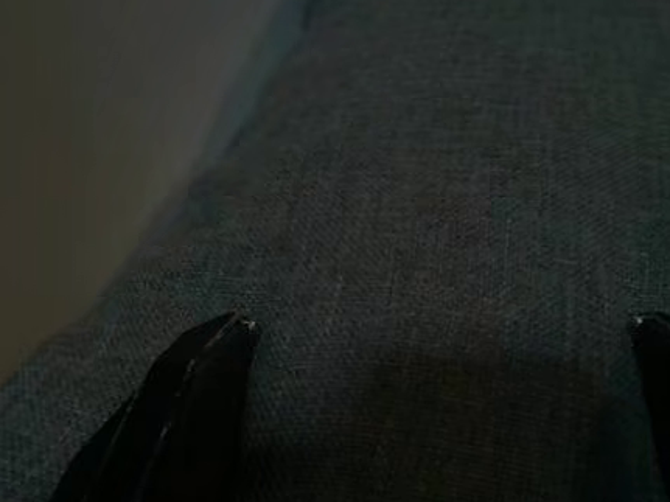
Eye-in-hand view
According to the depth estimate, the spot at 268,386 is 10.6 cm from the camera.
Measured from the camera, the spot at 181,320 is 11.7 cm away.
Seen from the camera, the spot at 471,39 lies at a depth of 16.1 cm.
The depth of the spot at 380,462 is 9.6 cm.
